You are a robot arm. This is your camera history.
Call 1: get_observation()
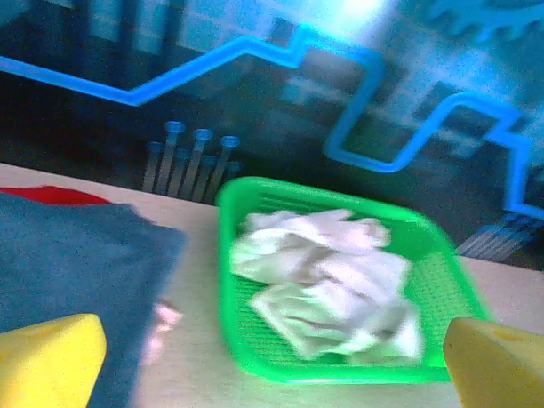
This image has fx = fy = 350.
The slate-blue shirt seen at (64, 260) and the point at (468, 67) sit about 48 cm from each other.
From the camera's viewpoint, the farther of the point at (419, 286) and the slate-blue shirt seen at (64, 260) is the point at (419, 286).
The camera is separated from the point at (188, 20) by 36 cm.
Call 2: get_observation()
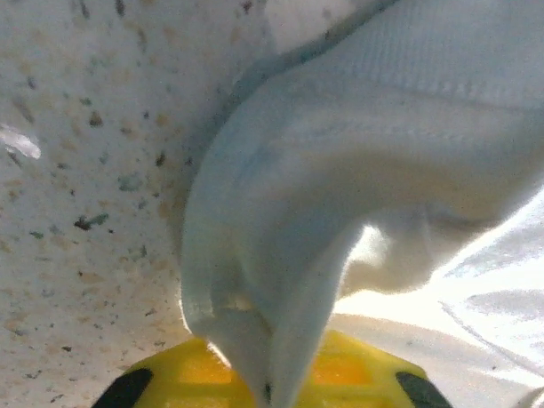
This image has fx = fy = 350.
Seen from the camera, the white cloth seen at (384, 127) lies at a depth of 7 cm.
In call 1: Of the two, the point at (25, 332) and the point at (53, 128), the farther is the point at (53, 128).
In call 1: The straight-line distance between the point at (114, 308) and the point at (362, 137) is 37 cm.
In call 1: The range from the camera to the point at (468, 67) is 42 cm.
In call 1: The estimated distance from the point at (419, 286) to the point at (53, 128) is 58 cm.
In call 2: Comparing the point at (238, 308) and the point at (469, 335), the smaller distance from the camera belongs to the point at (238, 308).
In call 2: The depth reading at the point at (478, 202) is 8 cm.
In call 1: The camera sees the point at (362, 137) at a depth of 48 cm.
